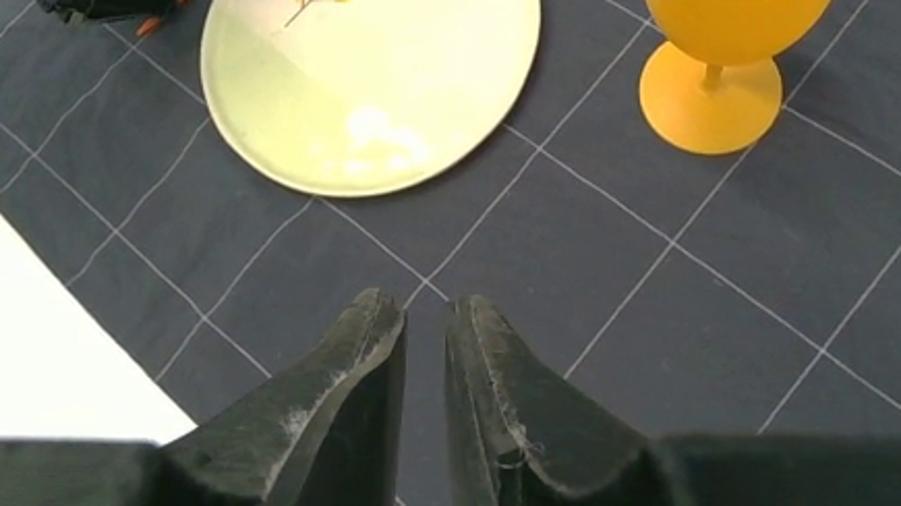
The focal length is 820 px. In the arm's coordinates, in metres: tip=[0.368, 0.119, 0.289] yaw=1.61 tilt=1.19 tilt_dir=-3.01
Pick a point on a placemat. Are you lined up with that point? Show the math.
Placemat: pixel (866, 272)
Spot straight below the gripper: (546, 411)
Gap right in the picture ≈ 0.159 m
Gap up in the picture ≈ 0.065 m
Picture right, in the arm's axes = (cos(yaw), sin(yaw)) = (cos(1.61), sin(1.61)) = (-0.039, 0.999)
Picture up, in the arm's axes = (-sin(yaw), cos(yaw)) = (-0.999, -0.039)
Move = gap right · picture right + gap up · picture up = 0.159 · (-0.039, 0.999) + 0.065 · (-0.999, -0.039) = (-0.071, 0.156) m
Target = tip + move = (0.368, 0.119) + (-0.071, 0.156) = (0.297, 0.275) m
Length of the move = √((-0.071)² + 0.156²) = 0.171 m
Lined up (within 0.02 m)? 0.171 ≥ 0.02, so no
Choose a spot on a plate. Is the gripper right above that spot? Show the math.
Plate: pixel (369, 40)
Spot straight below the gripper: (546, 411)
Gap right in the picture ≈ -0.099 m
Gap up in the picture ≈ 0.217 m
Picture right, in the arm's axes = (cos(yaw), sin(yaw)) = (cos(1.61), sin(1.61)) = (-0.039, 0.999)
Picture up, in the arm's axes = (-sin(yaw), cos(yaw)) = (-0.999, -0.039)
Move = gap right · picture right + gap up · picture up = -0.099 · (-0.039, 0.999) + 0.217 · (-0.999, -0.039) = (-0.213, -0.107) m
Target = tip + move = (0.368, 0.119) + (-0.213, -0.107) = (0.155, 0.012) m
Length of the move = √((-0.213)² + (-0.107)²) = 0.238 m
Lined up (within 0.02 m)? 0.238 ≥ 0.02, so no
